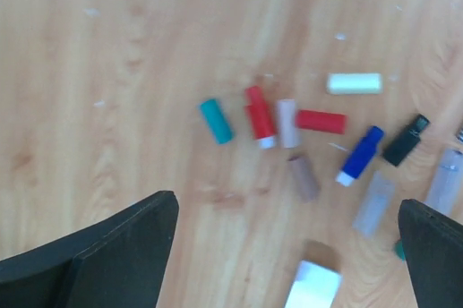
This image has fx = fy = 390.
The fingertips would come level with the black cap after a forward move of 7.4 centimeters.
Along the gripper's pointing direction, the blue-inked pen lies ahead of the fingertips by 7.2 centimeters.
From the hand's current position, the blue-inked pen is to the right.
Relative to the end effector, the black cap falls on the right.
